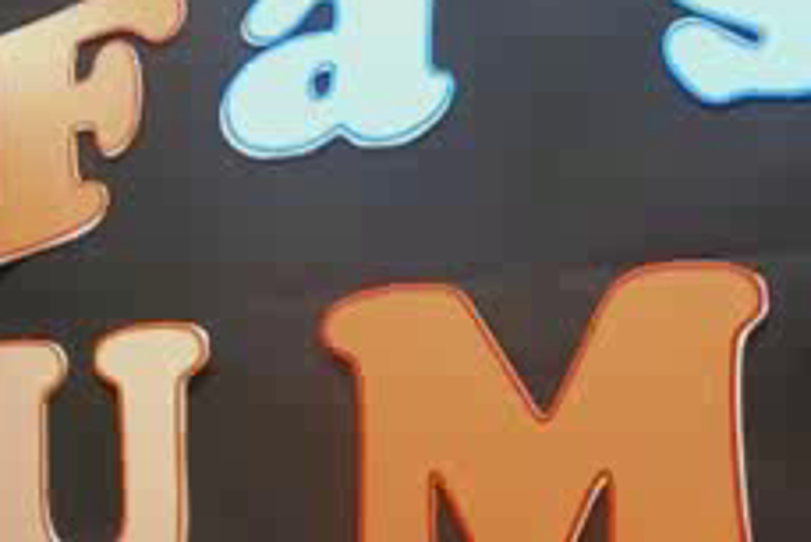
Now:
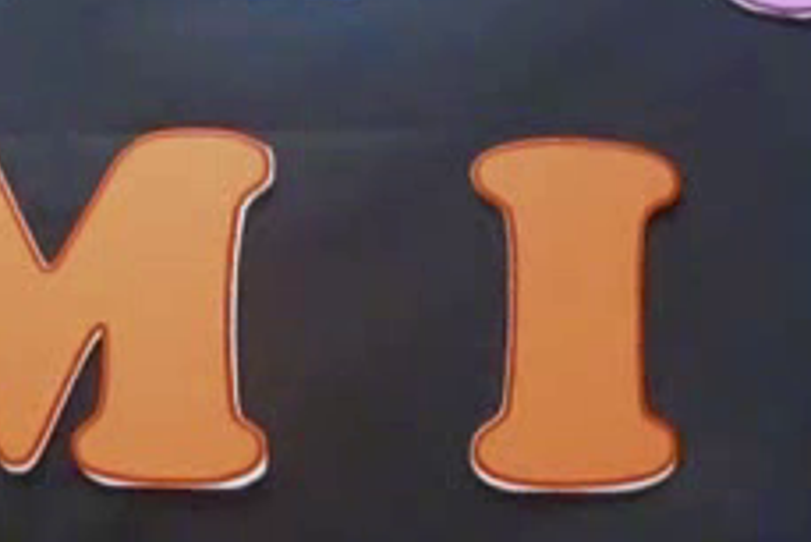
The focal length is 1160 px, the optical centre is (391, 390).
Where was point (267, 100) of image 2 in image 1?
[744, 222]
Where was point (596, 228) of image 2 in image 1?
out of view
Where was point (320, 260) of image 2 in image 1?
out of view
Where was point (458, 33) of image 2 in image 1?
out of view
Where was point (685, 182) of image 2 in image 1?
out of view
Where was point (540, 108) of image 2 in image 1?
out of view
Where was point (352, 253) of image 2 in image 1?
out of view
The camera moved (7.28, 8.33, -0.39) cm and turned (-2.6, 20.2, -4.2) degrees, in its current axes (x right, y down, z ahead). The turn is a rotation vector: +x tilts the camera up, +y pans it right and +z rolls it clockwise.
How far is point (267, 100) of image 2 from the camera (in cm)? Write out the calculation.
In image 1: (744, 222)
Lens distortion: too large to triangulate
Estimated depth ≈ 86.1 cm
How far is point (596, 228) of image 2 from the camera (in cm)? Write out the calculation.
In image 1: out of view, so can't triangulate
Estimated depth ≈ 83.8 cm
